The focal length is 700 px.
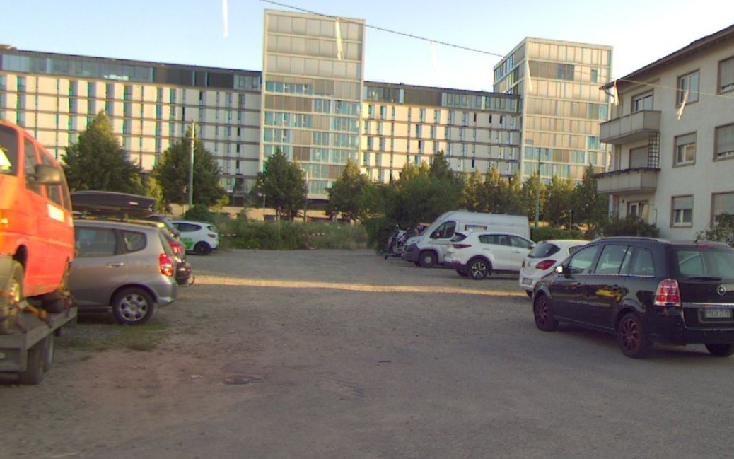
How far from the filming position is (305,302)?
13.3 metres

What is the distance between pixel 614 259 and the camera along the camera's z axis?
9.64m

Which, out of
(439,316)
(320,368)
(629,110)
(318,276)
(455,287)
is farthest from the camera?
(629,110)

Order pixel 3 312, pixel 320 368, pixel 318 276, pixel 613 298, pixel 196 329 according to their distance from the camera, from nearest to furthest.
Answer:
pixel 3 312
pixel 320 368
pixel 613 298
pixel 196 329
pixel 318 276

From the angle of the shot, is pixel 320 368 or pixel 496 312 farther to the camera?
pixel 496 312

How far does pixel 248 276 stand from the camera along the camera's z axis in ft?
60.4

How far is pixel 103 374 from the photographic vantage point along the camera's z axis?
768cm

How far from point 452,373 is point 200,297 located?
7.74m

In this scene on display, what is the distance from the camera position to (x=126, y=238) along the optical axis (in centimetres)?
1130

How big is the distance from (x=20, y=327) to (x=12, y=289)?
58cm

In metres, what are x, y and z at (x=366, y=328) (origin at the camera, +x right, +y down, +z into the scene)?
(0.02, 1.48, 10.89)

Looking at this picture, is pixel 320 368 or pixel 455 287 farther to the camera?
pixel 455 287

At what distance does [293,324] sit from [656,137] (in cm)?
2738

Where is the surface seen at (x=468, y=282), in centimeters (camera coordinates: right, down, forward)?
(288, 142, 1932)

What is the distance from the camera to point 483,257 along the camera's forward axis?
23.1m

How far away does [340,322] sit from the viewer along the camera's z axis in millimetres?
11395

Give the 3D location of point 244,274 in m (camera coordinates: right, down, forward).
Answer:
(-3.16, 1.16, 18.93)

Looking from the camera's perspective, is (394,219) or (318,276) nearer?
(318,276)

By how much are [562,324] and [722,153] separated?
2015 cm

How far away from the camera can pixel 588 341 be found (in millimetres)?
9895

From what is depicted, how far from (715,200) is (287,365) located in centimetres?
2561

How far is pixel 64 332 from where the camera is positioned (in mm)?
9829

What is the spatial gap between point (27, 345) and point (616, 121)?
33.2 m
